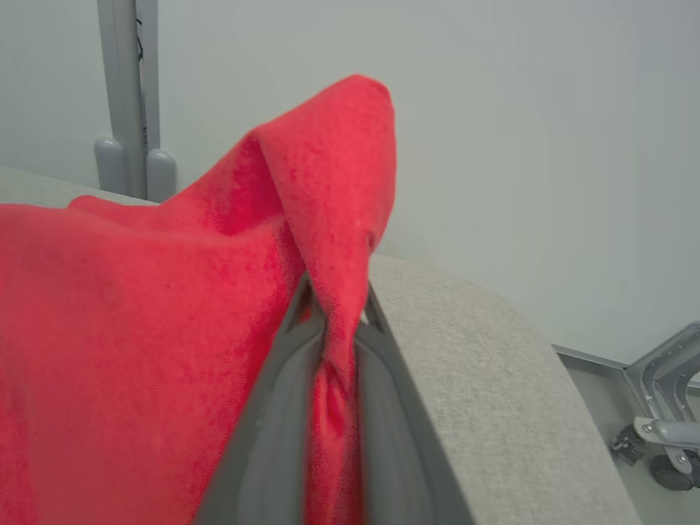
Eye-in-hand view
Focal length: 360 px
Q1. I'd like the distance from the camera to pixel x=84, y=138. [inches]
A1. Somewhere near 18.3 inches.

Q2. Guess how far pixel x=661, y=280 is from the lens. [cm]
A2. The camera is 61.1 centimetres from pixel x=661, y=280.

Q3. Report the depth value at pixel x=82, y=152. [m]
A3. I'd estimate 0.479 metres.

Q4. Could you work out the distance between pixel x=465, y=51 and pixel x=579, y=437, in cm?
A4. About 37.9 centimetres.

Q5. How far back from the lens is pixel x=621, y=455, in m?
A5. Roughly 0.610 metres.

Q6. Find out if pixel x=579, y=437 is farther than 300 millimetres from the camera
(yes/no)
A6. No

